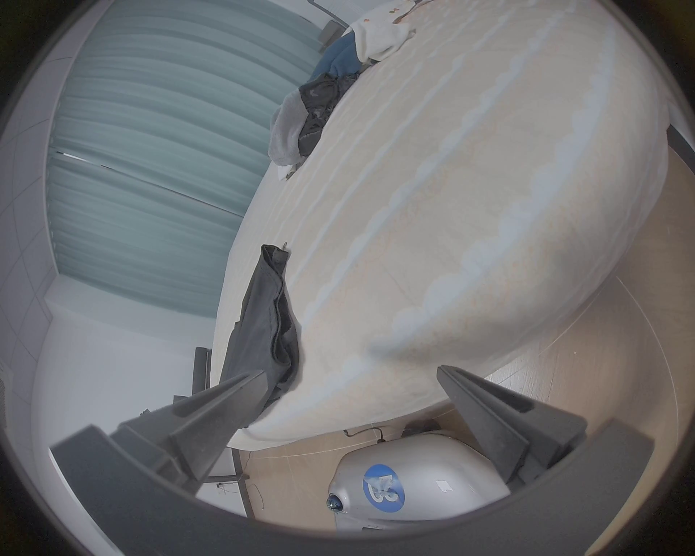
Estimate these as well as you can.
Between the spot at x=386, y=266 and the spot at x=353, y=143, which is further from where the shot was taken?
The spot at x=353, y=143
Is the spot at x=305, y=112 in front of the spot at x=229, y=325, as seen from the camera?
Yep
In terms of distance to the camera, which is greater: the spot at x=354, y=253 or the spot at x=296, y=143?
The spot at x=296, y=143
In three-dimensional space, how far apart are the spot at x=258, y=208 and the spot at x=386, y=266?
82.2 cm
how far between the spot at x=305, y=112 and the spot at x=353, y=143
26.2 cm
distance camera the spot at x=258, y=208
76.5 cm
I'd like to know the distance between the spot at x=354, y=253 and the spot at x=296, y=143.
35.0 cm
